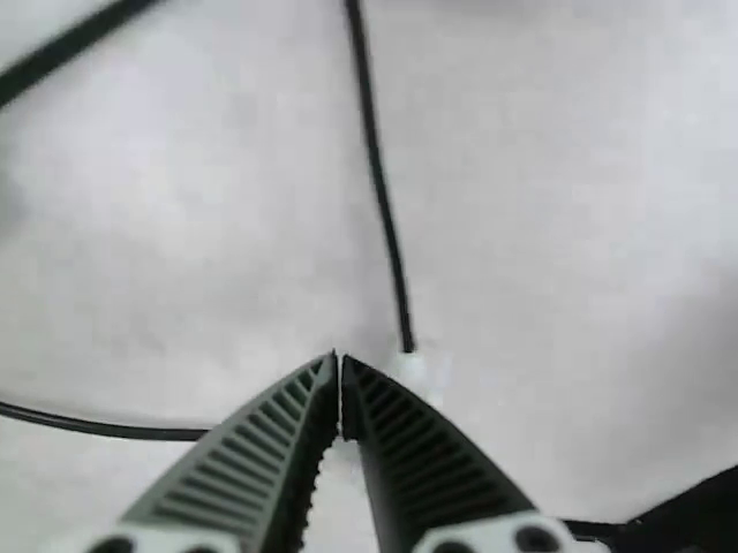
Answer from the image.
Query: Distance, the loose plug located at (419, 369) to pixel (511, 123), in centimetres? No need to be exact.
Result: 9
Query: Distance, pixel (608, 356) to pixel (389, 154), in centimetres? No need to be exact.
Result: 11
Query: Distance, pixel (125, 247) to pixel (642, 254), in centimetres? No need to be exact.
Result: 14
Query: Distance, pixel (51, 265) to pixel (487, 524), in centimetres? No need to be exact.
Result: 11
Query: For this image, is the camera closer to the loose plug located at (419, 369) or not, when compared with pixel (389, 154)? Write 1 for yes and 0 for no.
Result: 0
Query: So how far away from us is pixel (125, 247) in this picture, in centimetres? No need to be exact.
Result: 13
